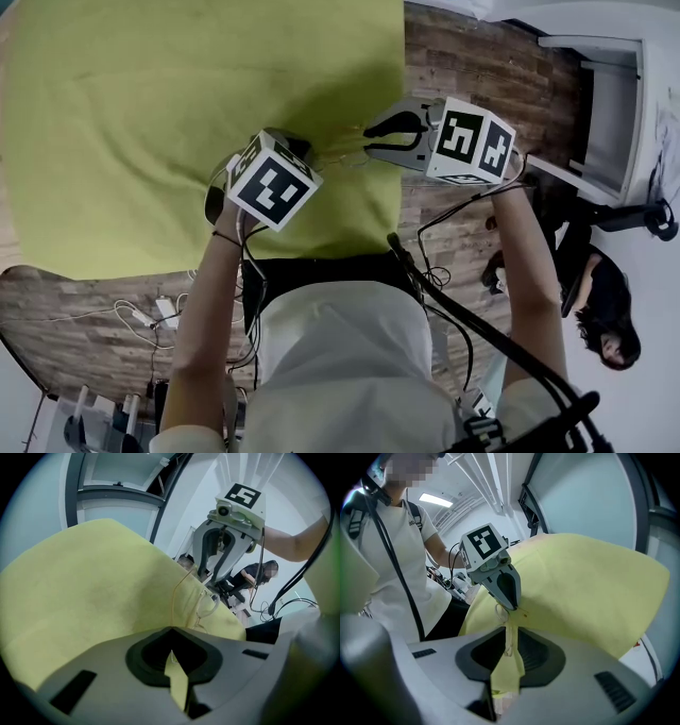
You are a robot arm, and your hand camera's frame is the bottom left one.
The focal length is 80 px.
**Question:** Tell me the distance between the spot at pixel (184,557) and the spot at pixel (238,546). [centimeters]
**Answer:** 169.3

**Question:** Now determine: the spot at pixel (184,557) or the spot at pixel (186,515), which is farther from the camera?
**Answer:** spot at pixel (184,557)

**Question:** Give me the range from the camera to the spot at pixel (168,559). [centimeters]
**Answer:** 20.9

**Question:** Estimate the distance that separates the spot at pixel (168,559) and the spot at pixel (171,528). [centimeters]
**Answer:** 79.7

**Question:** From where this photo was taken, how far away is the spot at pixel (165,603) (centimeters)?
**Answer:** 12.9

**Question:** Let me know the depth of the spot at pixel (171,528). [centimeters]
**Answer:** 76.0

